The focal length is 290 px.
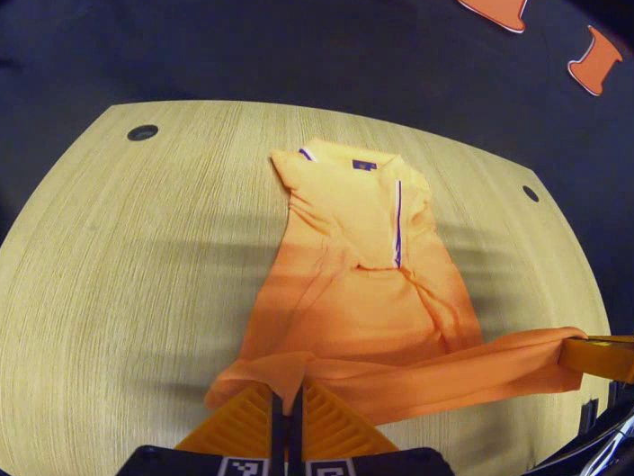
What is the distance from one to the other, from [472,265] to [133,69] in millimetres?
671

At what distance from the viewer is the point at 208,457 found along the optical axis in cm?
5.9

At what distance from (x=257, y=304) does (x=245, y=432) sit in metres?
0.191

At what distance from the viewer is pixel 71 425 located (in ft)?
0.462

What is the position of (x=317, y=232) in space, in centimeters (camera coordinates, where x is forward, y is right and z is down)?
(34.0, 0.1, -0.7)

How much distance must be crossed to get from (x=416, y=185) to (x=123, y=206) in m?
0.418

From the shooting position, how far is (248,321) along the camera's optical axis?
0.259 meters

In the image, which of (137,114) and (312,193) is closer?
(312,193)

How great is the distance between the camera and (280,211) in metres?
0.358

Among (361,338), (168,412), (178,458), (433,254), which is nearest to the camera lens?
(178,458)

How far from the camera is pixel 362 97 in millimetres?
457

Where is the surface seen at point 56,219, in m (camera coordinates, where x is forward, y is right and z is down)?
(0.291, -0.376, -0.044)

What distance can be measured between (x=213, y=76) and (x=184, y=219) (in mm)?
315

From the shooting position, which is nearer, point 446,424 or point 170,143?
point 446,424

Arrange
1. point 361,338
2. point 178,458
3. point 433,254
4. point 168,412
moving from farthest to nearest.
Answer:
point 433,254, point 361,338, point 168,412, point 178,458

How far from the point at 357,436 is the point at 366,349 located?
18.4 cm

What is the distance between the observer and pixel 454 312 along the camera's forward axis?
0.985 feet

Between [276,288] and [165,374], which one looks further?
[276,288]

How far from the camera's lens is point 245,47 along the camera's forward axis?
0.360 meters

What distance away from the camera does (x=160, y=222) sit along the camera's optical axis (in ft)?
1.054

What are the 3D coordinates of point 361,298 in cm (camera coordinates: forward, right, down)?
(29.5, 4.7, 7.1)

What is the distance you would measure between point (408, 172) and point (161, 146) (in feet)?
1.343

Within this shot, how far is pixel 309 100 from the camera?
0.475 metres
